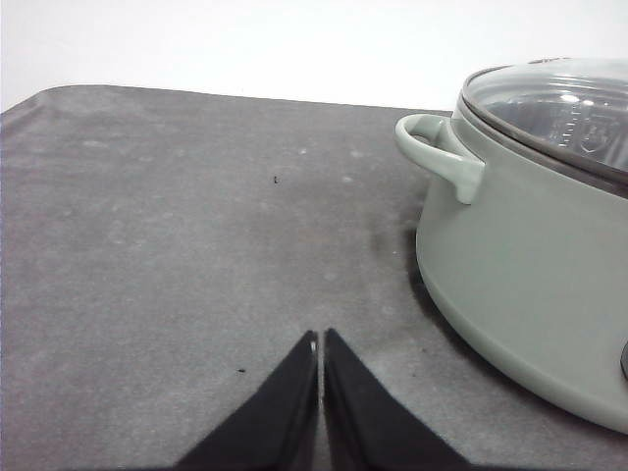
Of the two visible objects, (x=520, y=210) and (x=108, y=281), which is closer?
(x=520, y=210)

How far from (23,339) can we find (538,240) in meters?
0.289

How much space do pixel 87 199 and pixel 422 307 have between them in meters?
0.307

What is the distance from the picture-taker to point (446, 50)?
0.689 metres

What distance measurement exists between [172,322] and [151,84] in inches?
20.83

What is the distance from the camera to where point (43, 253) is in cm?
33.2

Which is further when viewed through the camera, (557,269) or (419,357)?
(419,357)

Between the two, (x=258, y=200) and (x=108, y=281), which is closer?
(x=108, y=281)

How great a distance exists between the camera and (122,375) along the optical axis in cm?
24.9

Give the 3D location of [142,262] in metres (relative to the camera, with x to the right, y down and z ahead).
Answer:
(-0.138, 0.021, 0.334)

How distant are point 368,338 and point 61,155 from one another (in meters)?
0.389

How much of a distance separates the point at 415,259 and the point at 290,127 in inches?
12.72

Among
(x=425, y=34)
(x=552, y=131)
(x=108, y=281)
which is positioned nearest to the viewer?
(x=108, y=281)

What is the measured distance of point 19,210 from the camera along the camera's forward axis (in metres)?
0.379

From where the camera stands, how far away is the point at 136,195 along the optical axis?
1.366 feet

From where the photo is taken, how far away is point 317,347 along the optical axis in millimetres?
119

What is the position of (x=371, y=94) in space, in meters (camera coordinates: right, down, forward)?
(0.072, -0.227, 0.723)

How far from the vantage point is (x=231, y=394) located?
0.801ft

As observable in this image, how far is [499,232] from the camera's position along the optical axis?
0.730 ft

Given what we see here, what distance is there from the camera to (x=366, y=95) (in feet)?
2.373

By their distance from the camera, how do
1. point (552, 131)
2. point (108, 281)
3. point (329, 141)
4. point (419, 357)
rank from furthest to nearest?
point (329, 141), point (552, 131), point (108, 281), point (419, 357)

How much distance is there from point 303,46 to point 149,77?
0.241 metres

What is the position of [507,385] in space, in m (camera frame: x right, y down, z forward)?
(0.108, 0.089, 0.266)
